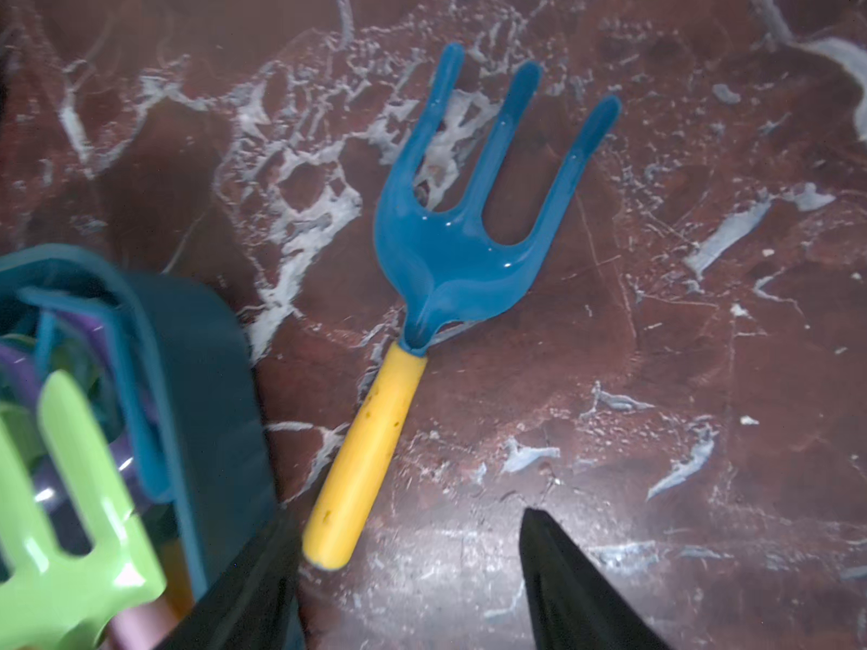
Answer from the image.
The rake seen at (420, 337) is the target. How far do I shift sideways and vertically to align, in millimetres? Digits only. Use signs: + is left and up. [-4, 14]
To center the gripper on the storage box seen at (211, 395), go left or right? left
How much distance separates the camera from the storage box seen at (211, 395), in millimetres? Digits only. 152
